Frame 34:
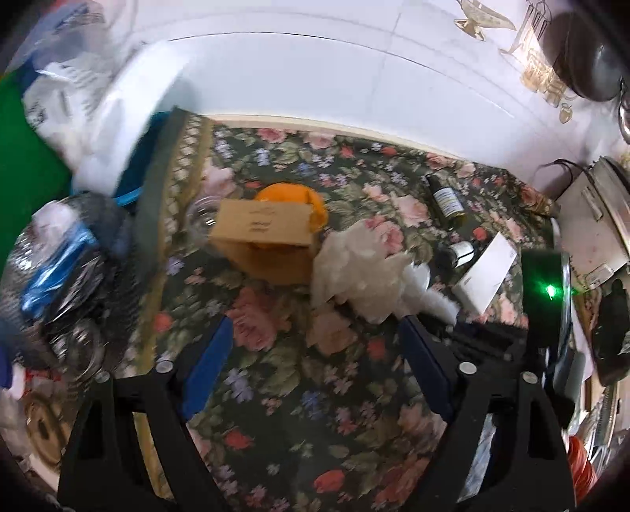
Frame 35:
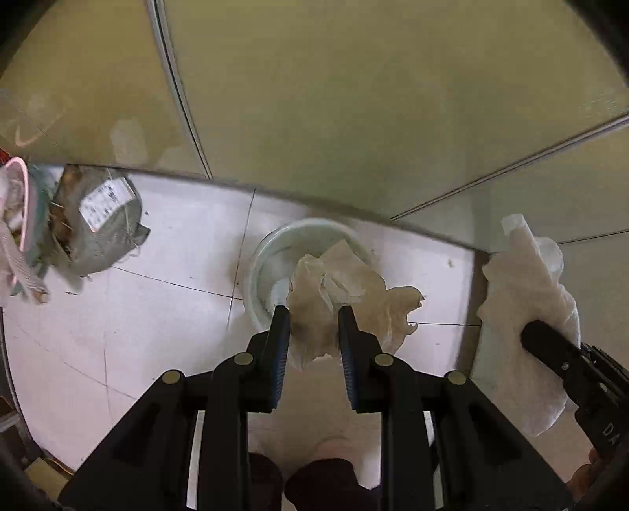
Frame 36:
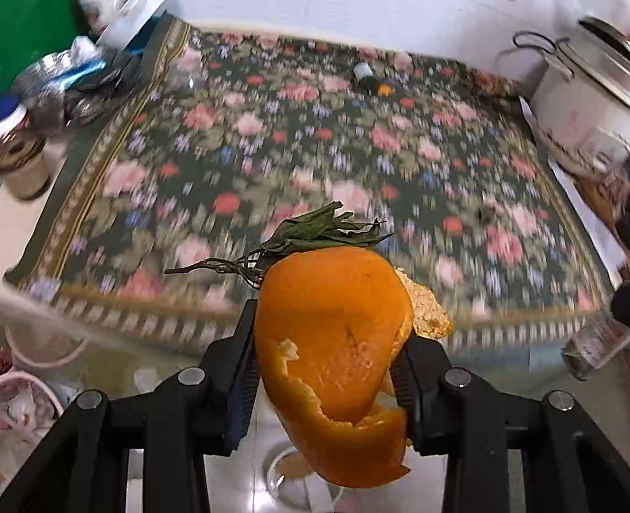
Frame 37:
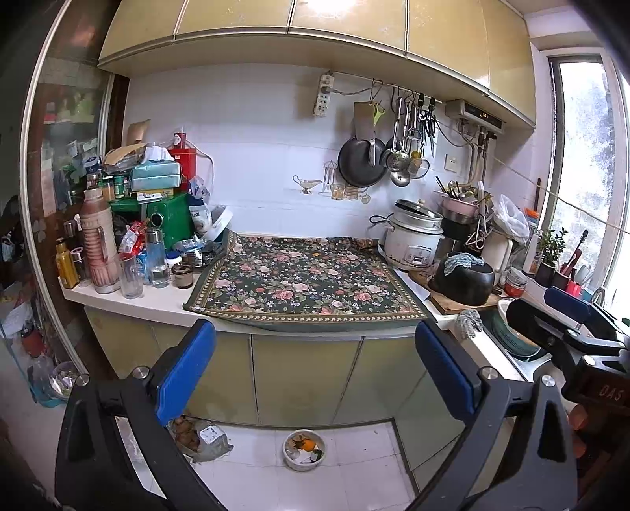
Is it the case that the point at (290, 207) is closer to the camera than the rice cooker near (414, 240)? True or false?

false

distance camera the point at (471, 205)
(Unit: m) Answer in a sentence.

I'd say 0.924 m.

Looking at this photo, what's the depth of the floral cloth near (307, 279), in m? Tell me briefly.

About 0.828 m from the camera.

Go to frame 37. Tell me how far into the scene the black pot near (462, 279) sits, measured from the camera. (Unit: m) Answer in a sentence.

I'd say 0.718 m.

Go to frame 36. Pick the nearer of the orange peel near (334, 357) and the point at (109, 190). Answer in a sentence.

It looks like the orange peel near (334, 357) is nearer.

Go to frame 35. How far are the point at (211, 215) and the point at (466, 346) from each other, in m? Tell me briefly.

Roughly 0.723 m.

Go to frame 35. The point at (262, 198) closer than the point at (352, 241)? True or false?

false

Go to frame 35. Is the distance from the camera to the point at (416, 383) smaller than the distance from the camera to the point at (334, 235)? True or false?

true

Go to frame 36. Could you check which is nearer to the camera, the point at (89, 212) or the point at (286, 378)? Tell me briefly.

The point at (286, 378), it seems.

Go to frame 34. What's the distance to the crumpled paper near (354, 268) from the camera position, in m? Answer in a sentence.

I'd estimate 0.179 m.

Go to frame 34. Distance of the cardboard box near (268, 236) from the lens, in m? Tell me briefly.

Looks like 0.168 m.

